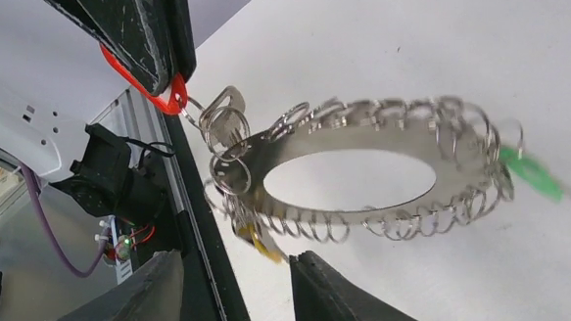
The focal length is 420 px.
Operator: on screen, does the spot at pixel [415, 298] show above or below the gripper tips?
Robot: Below
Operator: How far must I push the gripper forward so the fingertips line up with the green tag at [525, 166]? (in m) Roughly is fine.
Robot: 0.15 meters
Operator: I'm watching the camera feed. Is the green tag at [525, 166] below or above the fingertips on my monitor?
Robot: Above
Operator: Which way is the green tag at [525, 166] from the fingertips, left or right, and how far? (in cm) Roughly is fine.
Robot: Right by 22 centimeters
